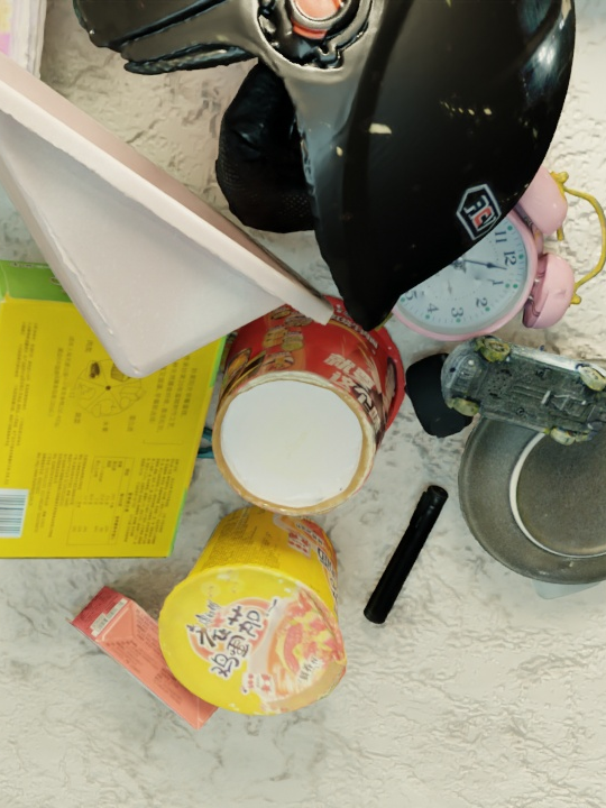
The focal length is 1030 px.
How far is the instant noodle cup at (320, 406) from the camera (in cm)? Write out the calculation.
Opposite edges: (328, 296), (327, 512)
Physical span parallel to the image plane ≈ 15.0 cm
Span in the image = √((328 - 327)² + (512 - 296)²) = 216 px
Depth = focal length · physical span / span in the image = 1030 · 15.0 / 216 = 71.5 cm
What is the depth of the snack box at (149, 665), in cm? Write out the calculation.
Opposite edges: (88, 602), (216, 710)
Physical span parallel to the image plane ≈ 13.8 cm
Span in the image = √((216 - 88)² + (710 - 602)²) = 167 px
Depth = focal length · physical span / span in the image = 1030 · 13.8 / 167 = 85.1 cm
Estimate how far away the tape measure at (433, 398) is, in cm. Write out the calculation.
Opposite edges: (421, 359), (451, 435)
Physical span parallel to the image plane ≈ 5.8 cm
Span in the image = √((451 - 421)² + (435 - 359)²) = 82 px
Depth = focal length · physical span / span in the image = 1030 · 5.8 / 82 = 72.9 cm
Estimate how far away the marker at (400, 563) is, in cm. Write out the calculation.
Opposite edges: (440, 486), (371, 622)
Physical span parallel to the image plane ≈ 12.1 cm
Span in the image = √((440 - 371)² + (622 - 486)²) = 153 px
Depth = focal length · physical span / span in the image = 1030 · 12.1 / 153 = 81.5 cm
